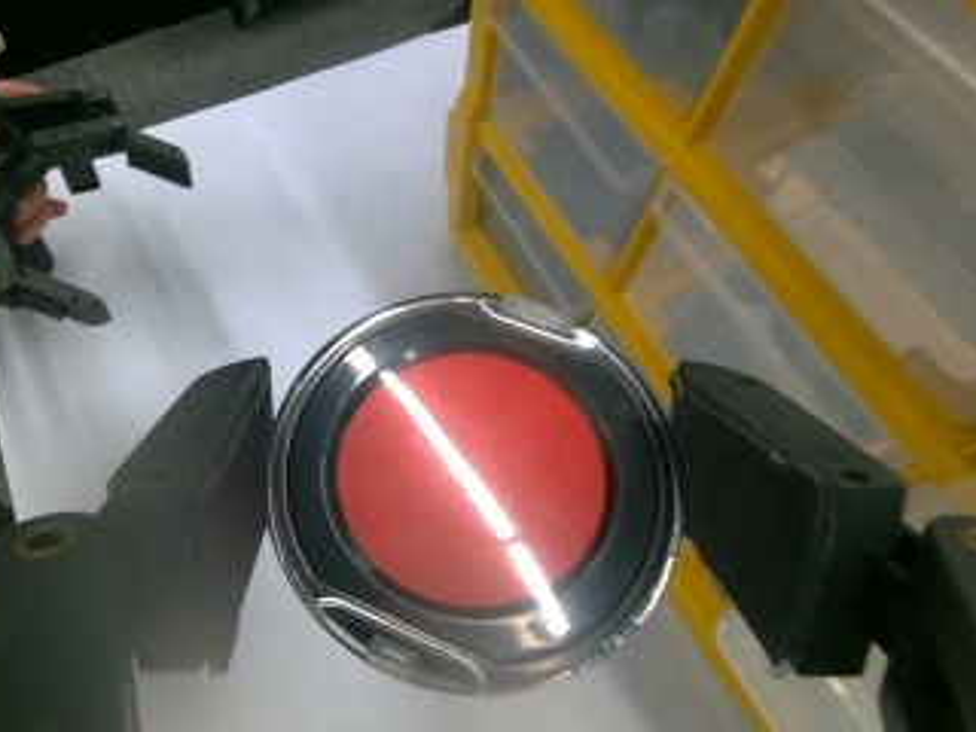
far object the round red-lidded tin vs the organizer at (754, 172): the organizer
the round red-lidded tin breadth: 2.0 inches
